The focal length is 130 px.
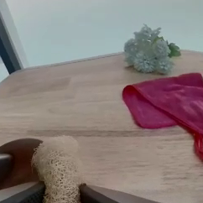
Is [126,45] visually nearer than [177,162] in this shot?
No

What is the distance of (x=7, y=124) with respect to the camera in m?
0.22

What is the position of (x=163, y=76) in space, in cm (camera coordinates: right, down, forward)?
(15.5, -6.2, 31.7)

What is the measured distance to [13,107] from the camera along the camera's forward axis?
0.27m

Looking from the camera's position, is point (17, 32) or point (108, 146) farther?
point (17, 32)

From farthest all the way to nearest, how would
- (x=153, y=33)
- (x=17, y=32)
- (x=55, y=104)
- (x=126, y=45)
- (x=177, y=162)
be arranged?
1. (x=17, y=32)
2. (x=126, y=45)
3. (x=153, y=33)
4. (x=55, y=104)
5. (x=177, y=162)

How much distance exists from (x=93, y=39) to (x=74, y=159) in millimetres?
818

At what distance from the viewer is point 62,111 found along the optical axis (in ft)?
0.78

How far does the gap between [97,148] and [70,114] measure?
0.293 feet

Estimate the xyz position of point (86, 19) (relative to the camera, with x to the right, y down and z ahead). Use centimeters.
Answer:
(-6.5, -49.6, 71.6)

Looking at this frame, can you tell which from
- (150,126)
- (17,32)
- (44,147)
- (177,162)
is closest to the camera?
(44,147)

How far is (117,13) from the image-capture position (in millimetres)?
701

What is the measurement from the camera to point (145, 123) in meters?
0.19

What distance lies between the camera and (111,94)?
10.63 inches

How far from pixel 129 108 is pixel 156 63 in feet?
0.52

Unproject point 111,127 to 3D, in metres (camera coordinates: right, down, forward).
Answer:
(0.017, 0.040, 0.194)

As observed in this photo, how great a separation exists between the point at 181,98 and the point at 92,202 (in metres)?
0.22

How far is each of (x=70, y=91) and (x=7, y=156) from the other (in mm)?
216

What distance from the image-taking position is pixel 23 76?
0.46 meters

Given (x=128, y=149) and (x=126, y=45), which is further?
(x=126, y=45)

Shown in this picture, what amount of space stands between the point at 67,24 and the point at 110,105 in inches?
28.37

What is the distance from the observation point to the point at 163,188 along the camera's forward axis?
0.12 meters

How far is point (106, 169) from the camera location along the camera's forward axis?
0.457 feet
